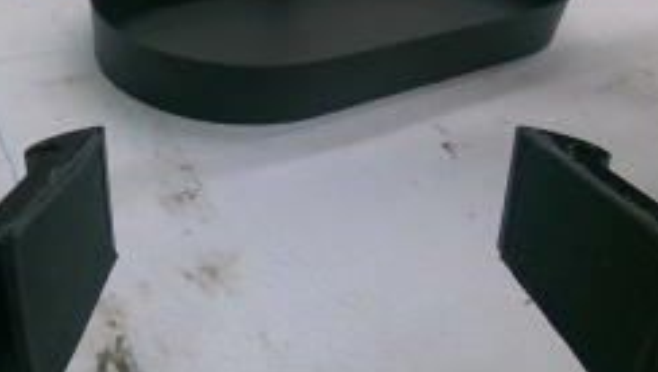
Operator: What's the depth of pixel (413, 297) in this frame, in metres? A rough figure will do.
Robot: Around 0.19 m.
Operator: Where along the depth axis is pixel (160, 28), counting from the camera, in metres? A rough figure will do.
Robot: I'd say 0.30 m.
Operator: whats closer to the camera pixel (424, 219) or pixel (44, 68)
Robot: Pixel (424, 219).
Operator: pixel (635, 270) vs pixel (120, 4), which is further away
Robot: The farther one is pixel (120, 4).
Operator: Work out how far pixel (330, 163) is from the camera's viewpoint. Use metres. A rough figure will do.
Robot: Approximately 0.24 m.
